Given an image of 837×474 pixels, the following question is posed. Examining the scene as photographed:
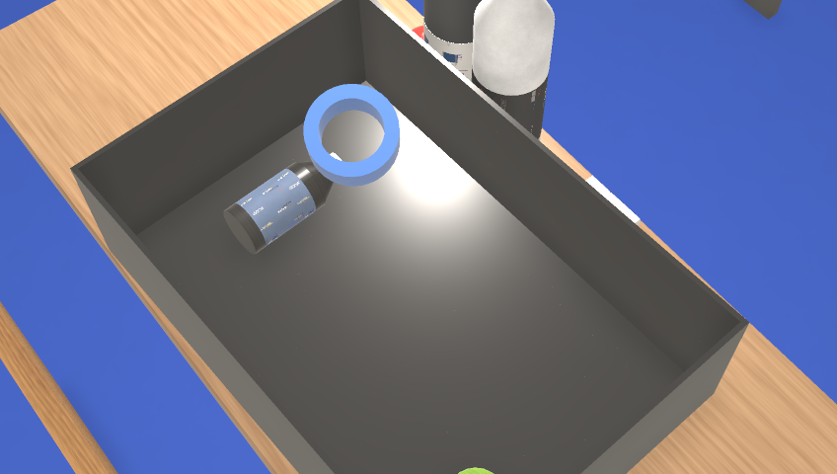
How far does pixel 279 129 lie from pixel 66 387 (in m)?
1.101

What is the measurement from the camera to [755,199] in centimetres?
249.5

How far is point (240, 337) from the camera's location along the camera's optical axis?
4.248 feet

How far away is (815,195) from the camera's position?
249.9 centimetres

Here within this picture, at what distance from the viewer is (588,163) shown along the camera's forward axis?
2554mm

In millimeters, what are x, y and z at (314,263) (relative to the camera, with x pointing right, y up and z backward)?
(-123, -31, -1344)

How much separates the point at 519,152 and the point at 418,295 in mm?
204

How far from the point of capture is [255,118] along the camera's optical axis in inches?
54.21

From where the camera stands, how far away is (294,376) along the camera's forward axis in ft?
4.160

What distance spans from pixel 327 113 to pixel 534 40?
264 mm

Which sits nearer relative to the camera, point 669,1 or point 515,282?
point 515,282

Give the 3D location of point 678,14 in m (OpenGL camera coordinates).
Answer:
(0.636, 0.544, -2.782)

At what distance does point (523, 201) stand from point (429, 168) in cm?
14.4

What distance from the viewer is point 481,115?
4.216ft

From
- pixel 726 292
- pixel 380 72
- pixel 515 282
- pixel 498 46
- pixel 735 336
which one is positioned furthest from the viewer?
pixel 726 292

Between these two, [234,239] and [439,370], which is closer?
[439,370]

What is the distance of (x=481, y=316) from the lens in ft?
4.277
